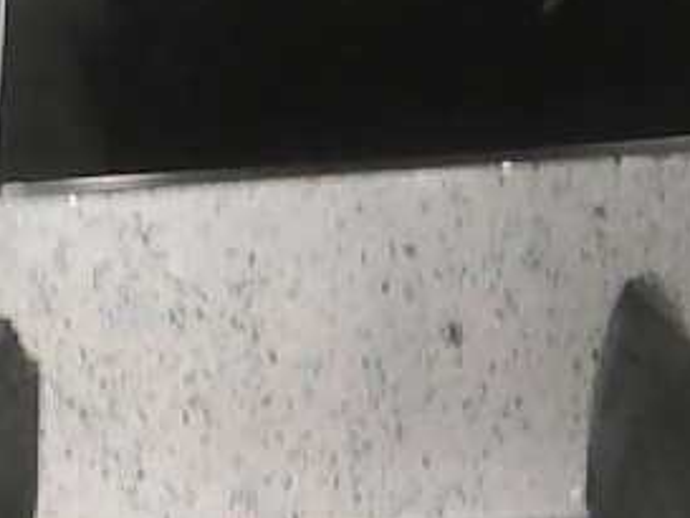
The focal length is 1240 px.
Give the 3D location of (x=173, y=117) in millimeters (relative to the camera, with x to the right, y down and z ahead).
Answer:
(-44, -36, 311)

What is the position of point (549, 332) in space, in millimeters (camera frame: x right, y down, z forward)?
(48, 17, 292)

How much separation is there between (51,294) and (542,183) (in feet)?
0.399

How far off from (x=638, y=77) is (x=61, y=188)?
0.486ft

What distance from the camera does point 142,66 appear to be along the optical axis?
0.317 meters

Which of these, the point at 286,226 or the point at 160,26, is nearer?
the point at 286,226

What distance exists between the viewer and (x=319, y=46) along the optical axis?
32.0 cm

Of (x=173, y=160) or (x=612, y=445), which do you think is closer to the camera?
(x=612, y=445)

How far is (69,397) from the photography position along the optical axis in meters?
0.284

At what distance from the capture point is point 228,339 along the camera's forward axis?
290 millimetres

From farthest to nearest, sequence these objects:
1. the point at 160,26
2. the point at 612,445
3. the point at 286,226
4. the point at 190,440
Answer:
the point at 160,26 > the point at 286,226 > the point at 190,440 > the point at 612,445

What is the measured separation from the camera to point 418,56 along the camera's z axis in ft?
1.043

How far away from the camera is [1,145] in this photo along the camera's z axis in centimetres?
30.8

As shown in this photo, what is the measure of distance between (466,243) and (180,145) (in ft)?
0.246

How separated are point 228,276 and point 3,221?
2.25 inches

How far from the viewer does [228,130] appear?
0.310m

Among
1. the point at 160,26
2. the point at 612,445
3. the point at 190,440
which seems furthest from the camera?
the point at 160,26

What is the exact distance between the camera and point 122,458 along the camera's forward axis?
279 mm

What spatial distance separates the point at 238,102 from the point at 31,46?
5.7cm

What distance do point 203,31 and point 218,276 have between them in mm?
69

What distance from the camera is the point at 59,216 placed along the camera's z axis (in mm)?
303

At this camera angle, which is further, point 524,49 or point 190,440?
point 524,49

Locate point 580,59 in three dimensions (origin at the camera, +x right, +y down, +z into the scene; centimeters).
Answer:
(6.1, -5.2, 31.7)
